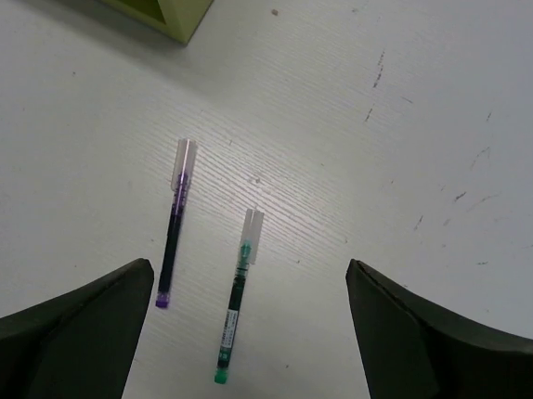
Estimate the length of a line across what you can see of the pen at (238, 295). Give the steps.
Real size ≈ 14.3 cm
Endpoints: (221, 384), (255, 211)
Apparent size = √((255 - 221)² + (384 - 211)²) = 176 px
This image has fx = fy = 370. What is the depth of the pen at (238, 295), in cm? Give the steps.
Depth = focal length × real size / apparent size = 370 × 14.3 / 176 = 30.1 cm
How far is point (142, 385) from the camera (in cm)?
29.2
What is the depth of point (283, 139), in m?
0.317
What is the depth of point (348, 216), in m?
0.311
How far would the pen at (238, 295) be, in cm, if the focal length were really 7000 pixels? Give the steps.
Depth = focal length × real size / apparent size = 7000 × 14.3 / 176 = 568.8 cm
